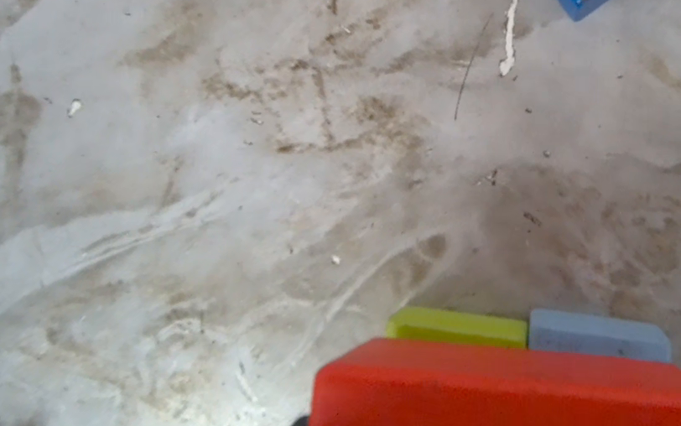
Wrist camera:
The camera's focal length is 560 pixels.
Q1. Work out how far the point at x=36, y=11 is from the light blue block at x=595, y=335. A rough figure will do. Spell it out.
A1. sixteen centimetres

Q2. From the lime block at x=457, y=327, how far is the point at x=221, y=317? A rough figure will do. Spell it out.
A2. six centimetres

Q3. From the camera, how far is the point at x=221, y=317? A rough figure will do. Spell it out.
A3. sixteen centimetres

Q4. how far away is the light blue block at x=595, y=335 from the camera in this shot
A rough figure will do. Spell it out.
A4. eleven centimetres

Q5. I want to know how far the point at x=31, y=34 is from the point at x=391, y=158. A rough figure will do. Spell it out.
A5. ten centimetres

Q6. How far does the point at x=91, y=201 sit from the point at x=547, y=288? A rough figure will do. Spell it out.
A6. eleven centimetres

